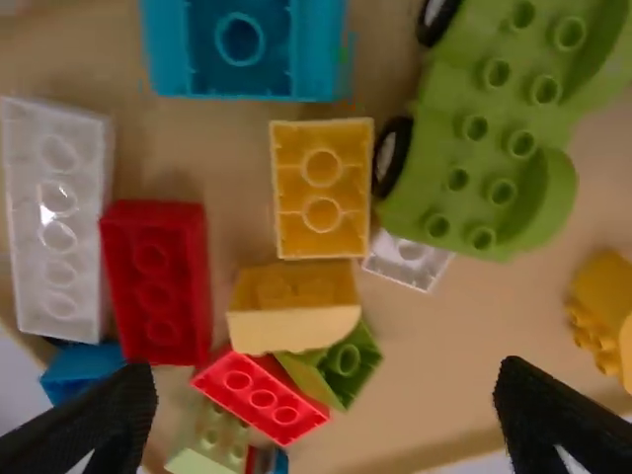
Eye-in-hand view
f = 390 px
Q1. Hit the long white brick at column 54, row 218 sideways toward the farthest side edge of the frame. Which way is that, right or left?
A1. Right.

Q2. Would a sideways shift to the camera's left take the gripper away from or toward the long white brick at column 54, row 218?
A2. Toward.

Q3. If the dark red brick at column 156, row 282 rolls and bumps the sloped yellow block at column 295, row 309, does the sloped yellow block at column 295, row 309 get pushed left or right as the camera sees it?
A3. Right.

Q4. With col = int(2 * x / width), which index would the dark red brick at column 156, row 282 get, column 1 or column 0?
A4. Column 0.

